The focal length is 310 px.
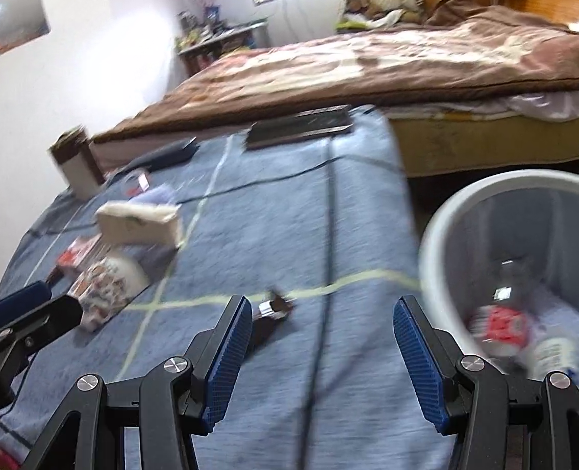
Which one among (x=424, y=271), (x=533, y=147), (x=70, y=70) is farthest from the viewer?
(x=70, y=70)

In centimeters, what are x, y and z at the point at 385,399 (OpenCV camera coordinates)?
(4.8, 8.7, 14.3)

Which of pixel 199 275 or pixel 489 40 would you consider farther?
pixel 489 40

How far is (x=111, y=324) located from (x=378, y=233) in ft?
0.804

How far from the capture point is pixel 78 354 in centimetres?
22.6

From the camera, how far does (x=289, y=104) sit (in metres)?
0.730

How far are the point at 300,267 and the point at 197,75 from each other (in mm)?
1510

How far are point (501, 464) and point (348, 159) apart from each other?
30.5 centimetres

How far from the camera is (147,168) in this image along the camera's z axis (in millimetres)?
486

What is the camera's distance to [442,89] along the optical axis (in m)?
0.638

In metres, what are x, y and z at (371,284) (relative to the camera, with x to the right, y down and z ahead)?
(0.053, 0.032, 0.198)

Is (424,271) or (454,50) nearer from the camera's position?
(424,271)

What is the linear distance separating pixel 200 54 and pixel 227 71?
1.273 meters

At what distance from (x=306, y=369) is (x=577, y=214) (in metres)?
0.289

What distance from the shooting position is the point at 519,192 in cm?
23.8

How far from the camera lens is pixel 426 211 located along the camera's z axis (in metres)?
0.943

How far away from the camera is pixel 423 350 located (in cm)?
8.2

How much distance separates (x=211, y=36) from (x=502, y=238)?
2.736 metres

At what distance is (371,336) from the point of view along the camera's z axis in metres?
0.172

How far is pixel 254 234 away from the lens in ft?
0.920

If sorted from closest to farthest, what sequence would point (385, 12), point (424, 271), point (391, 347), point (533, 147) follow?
point (391, 347) < point (424, 271) < point (533, 147) < point (385, 12)

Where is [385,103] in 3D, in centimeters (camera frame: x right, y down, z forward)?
(22.6, -31.7, 68.6)
